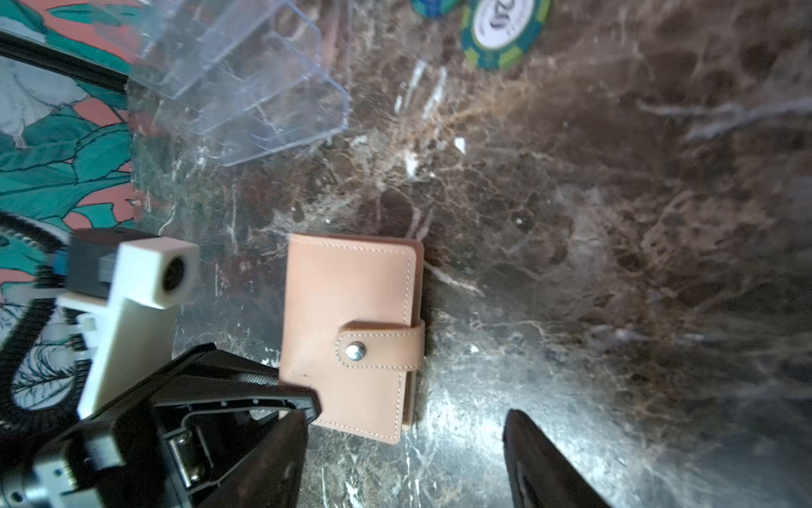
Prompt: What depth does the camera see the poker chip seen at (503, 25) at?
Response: Roughly 12.6cm.

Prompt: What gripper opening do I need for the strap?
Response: Roughly 1.9cm.

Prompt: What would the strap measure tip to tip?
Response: Roughly 4.5cm.

